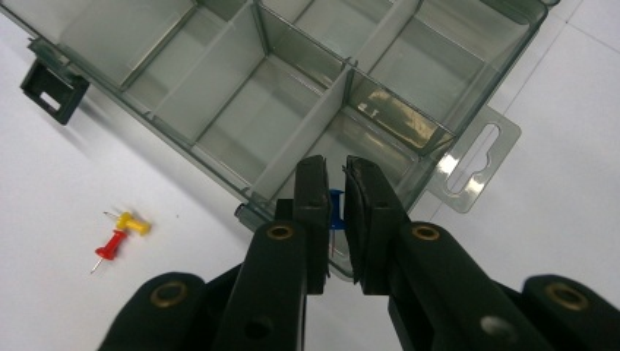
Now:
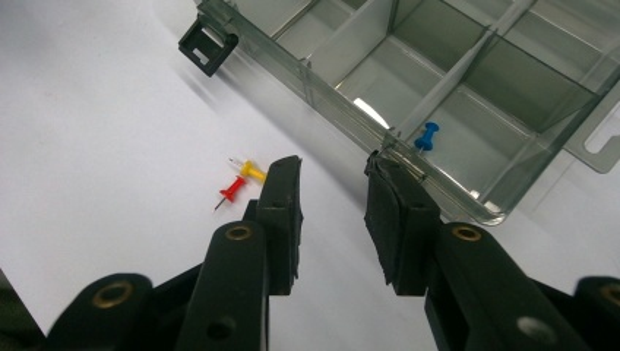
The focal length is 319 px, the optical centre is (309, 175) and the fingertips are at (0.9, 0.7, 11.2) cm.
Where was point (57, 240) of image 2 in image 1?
out of view
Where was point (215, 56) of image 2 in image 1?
[66, 100]
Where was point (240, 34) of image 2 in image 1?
[85, 78]
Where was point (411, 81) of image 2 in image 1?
[295, 103]
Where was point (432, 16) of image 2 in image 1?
[299, 44]
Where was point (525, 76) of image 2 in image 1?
[394, 109]
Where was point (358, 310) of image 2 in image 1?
out of view
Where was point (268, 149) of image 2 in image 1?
[149, 196]
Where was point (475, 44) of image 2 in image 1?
[338, 77]
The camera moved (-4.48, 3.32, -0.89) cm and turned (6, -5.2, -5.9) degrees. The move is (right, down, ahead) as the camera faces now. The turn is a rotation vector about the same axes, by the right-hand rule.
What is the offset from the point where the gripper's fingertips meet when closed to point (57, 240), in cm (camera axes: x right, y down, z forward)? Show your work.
Same point in image 1: out of view, so can't triangulate
Depth: about 16.9 cm
Right of the camera: about -13.5 cm
Down from the camera: about 3.5 cm
Offset = (right, down, depth) - fingertips = (-13.5, 3.5, 16.9) - (0.9, 0.7, 11.2) = (-14.4, 2.8, 5.7) cm
Between the fingers? no
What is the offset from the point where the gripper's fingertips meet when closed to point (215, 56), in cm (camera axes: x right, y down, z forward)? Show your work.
Same point in image 1: (66, 100)
Lens distortion: small
Corrected for the turn = (66, 100) rotated by (-6, 5.2, 5.9) degrees = (120, 117)
Shift in x = 120 - 215 = -95 px
Pixels from centre = 120 - 309 = -189 px
Depth = (focal length * move right - pixels from centre * move ahead) / shift = (319 * (-4.48) - (-189) * (-0.89)) / (-95) = (-1429.12 - 168.21) / (-95) = -1597.33 / (-95) = 16.8 cm
Right of the camera = (x - centre x) * depth / focal length = (215 - 309) * 16.8 / 319 = -5.0 cm
Down from the camera = (y - centre y) * depth / focal length = (56 - 175) * 16.8 / 319 = -6.3 cm
Offset = (right, down, depth) - fingertips = (-5.0, -6.3, 16.8) - (0.9, 0.7, 11.2) = (-5.9, -7.0, 5.6) cm
Between the fingers? no
